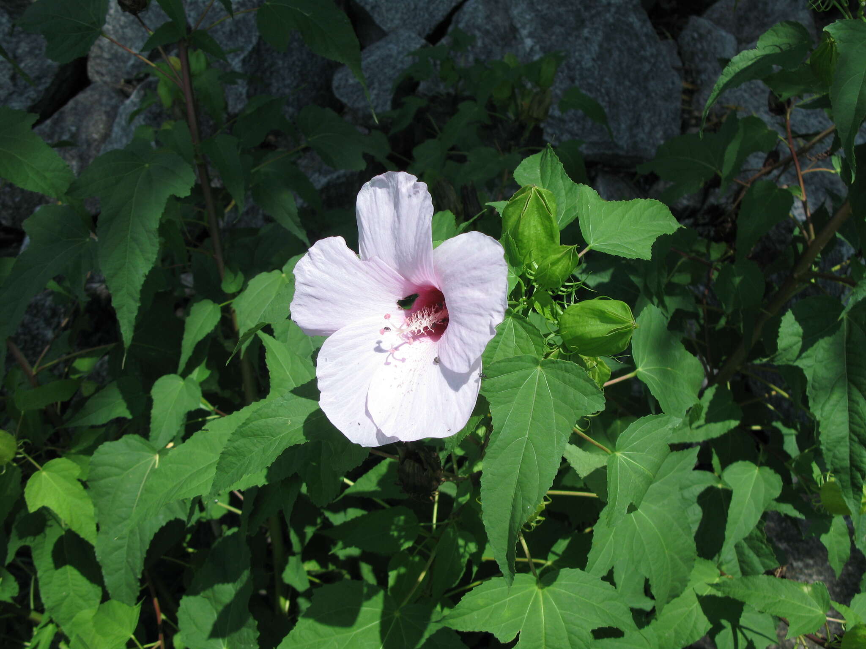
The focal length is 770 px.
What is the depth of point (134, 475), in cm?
53.2
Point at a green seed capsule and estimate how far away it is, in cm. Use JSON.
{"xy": [597, 326], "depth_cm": 36.0}
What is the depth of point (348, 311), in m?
0.384
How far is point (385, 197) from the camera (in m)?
0.363
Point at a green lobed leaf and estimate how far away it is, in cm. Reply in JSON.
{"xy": [528, 440], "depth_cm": 34.5}
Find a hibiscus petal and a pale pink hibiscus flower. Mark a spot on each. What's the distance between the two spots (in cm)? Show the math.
Hibiscus petal: at (469, 296), depth: about 34.2 cm
Pale pink hibiscus flower: at (390, 337), depth: about 38.2 cm
Difference in the image plane: about 4.2 cm
Depth difference = 38.2 - 34.2 = 4.0 cm
Total distance = sqrt(difference in the image plane^2 + depth difference^2) = sqrt(4.2^2 + 4.0^2) = 5.8 cm
